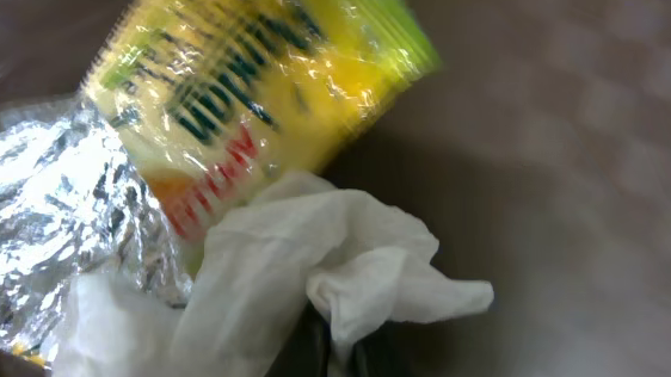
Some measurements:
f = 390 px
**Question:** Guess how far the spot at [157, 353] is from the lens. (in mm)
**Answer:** ~85 mm

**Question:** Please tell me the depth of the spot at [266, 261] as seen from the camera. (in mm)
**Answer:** ~81 mm

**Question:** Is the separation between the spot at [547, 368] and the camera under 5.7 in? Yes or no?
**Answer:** yes

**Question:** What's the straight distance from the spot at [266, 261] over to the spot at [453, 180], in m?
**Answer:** ~0.05 m

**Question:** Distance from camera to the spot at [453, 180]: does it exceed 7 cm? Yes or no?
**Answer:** yes

